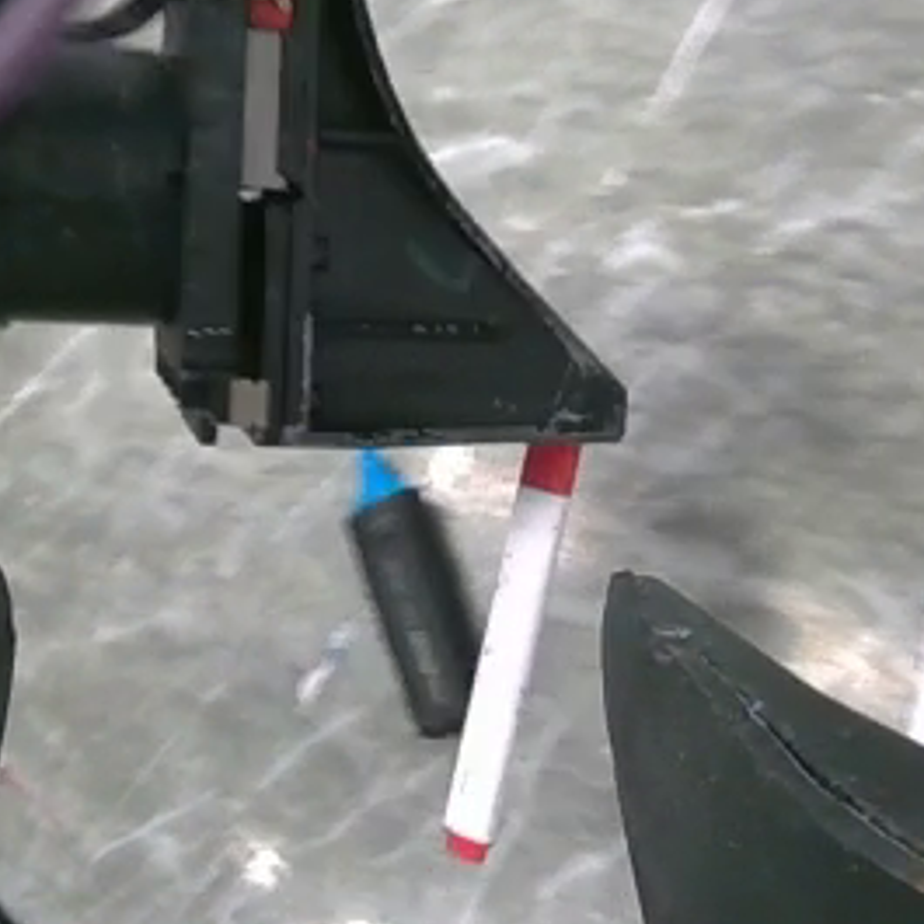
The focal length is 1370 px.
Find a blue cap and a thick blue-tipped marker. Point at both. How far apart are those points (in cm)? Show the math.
Blue cap: pixel (378, 482), depth ≈ 43.3 cm
Thick blue-tipped marker: pixel (402, 549), depth ≈ 41.7 cm
Difference in the image plane ≈ 2.1 cm
Depth difference = 43.3 − 41.7 = 1.6 cm
Distance = √(difference in the image plane² + depth difference²) = √(2.1² + 1.6²) = 2.6 cm
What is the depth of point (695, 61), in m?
0.454
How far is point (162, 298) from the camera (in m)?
0.270
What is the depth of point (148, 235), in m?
0.260
